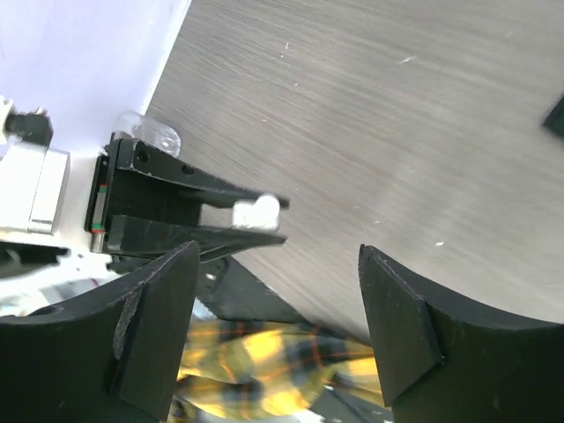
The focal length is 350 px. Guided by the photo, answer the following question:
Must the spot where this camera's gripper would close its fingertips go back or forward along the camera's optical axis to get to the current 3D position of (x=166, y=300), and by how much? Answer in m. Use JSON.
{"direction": "back", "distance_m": 0.040}

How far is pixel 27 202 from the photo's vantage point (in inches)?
6.57

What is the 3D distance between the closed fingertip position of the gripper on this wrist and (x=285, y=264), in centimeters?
37.2

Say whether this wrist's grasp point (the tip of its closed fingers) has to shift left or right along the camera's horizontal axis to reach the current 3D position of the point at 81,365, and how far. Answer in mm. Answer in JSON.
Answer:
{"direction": "left", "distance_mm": 35}

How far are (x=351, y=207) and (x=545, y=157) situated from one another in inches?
8.77

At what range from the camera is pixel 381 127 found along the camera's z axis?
1.497 feet

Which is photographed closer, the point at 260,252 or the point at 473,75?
the point at 473,75

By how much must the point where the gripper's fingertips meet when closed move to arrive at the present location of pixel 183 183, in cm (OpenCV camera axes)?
(-6.5, -3.7, 8.6)

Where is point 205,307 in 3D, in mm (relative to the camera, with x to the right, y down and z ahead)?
(-131, 163, 581)

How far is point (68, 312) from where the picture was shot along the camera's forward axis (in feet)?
0.24

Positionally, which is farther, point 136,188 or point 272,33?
point 272,33

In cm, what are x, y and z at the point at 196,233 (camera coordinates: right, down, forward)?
(-5.9, 1.5, 23.7)

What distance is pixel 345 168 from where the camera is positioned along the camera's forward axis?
18.79 inches

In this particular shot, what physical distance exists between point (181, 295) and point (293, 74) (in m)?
0.47

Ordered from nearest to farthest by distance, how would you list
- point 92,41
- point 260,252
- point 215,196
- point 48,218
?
point 48,218
point 215,196
point 260,252
point 92,41

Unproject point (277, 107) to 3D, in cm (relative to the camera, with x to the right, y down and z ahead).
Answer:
(-0.9, -16.1, 53.3)

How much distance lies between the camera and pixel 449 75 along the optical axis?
0.42 metres

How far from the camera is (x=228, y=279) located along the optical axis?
22.13 inches

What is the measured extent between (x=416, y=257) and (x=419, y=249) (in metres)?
0.01

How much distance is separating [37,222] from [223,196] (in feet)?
0.37

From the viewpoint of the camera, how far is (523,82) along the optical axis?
1.252 ft

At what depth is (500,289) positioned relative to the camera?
38.4cm

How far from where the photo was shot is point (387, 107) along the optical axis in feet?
1.49

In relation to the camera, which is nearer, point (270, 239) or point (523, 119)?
point (270, 239)

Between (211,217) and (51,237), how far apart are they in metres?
0.40

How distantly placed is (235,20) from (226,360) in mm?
539

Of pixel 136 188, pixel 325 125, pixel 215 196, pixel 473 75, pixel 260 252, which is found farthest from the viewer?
pixel 260 252
